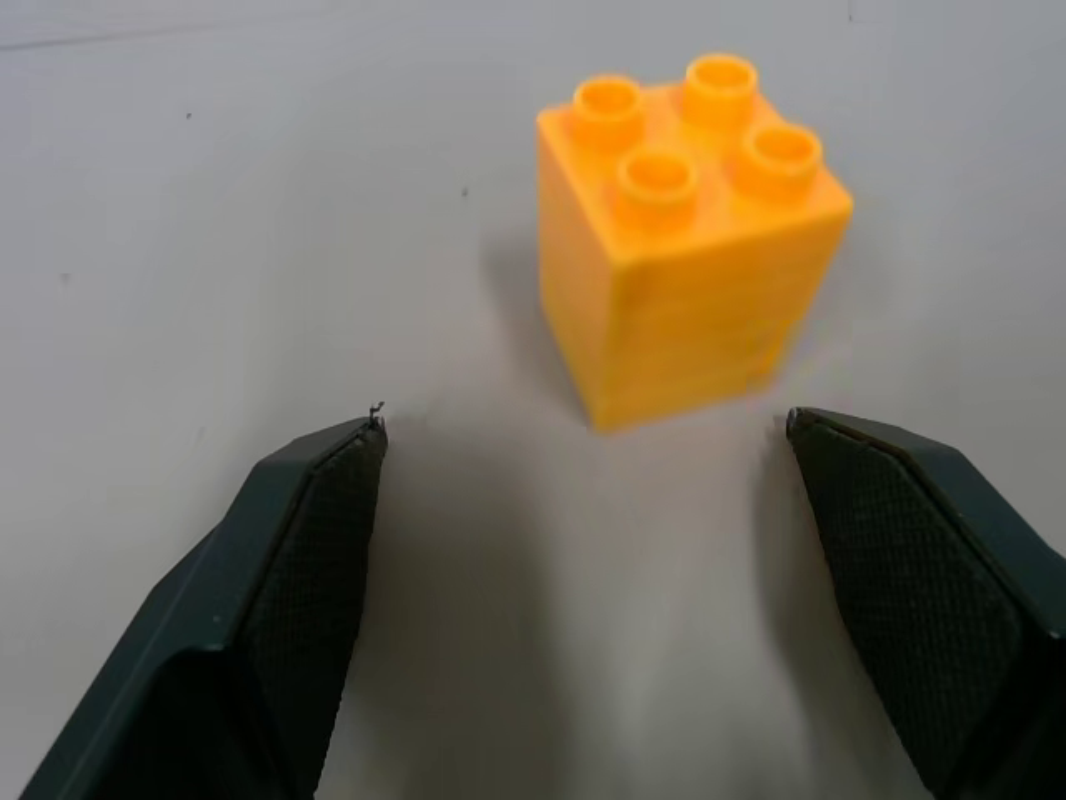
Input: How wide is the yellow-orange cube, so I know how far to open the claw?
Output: About 4.3 cm, judging by the image.
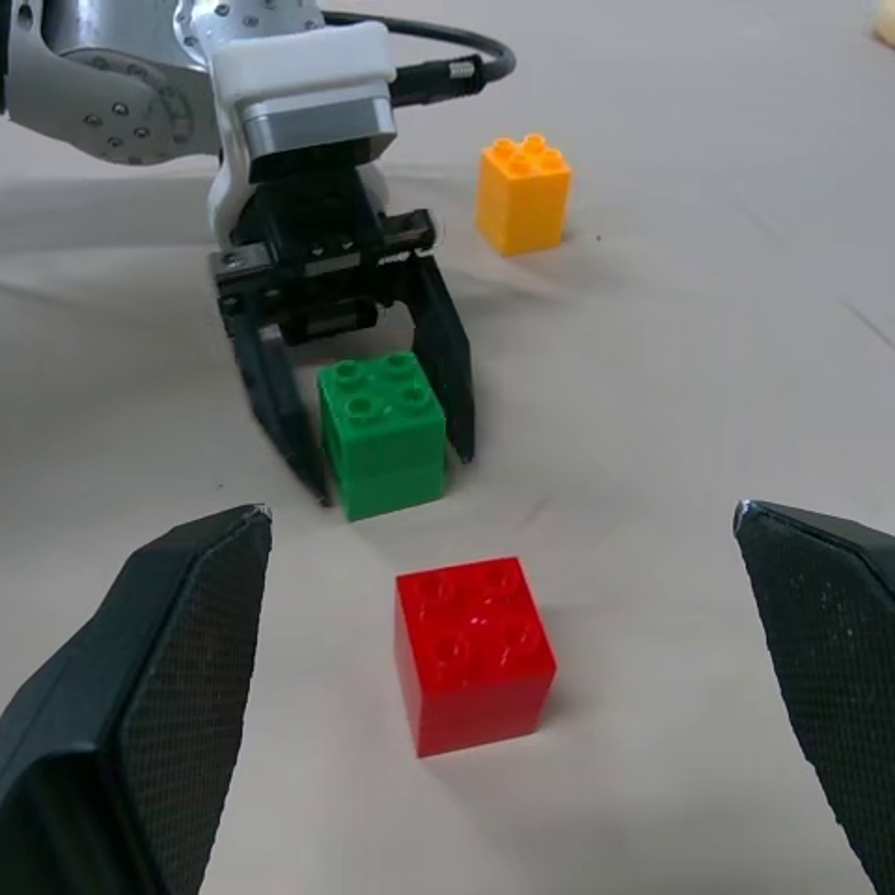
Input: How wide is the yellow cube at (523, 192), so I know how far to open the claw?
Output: About 4.2 cm, judging by the image.
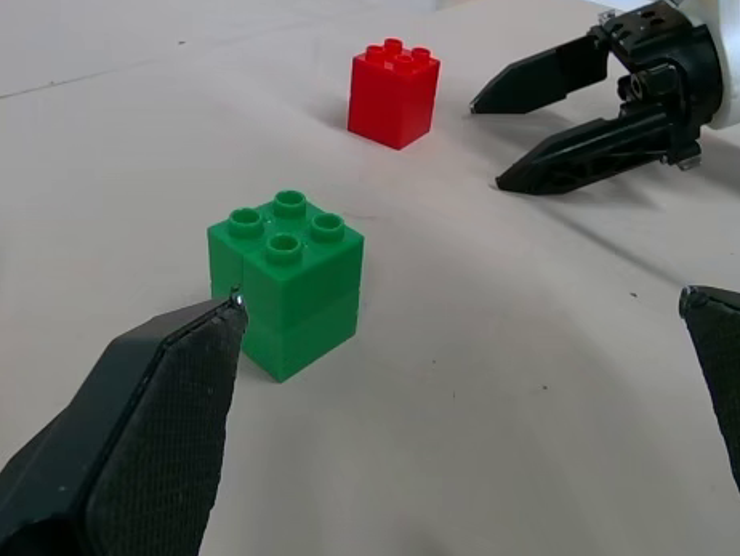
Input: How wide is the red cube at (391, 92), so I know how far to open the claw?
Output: About 4.1 cm, judging by the image.
